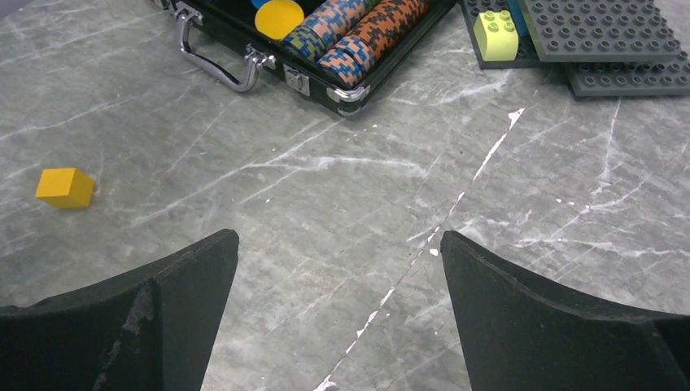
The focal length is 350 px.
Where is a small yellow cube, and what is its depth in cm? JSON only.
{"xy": [65, 185], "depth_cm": 27.4}
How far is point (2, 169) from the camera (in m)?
0.306
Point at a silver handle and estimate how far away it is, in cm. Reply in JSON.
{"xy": [211, 68], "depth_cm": 34.5}
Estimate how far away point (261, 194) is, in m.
0.300
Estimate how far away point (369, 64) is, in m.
0.314
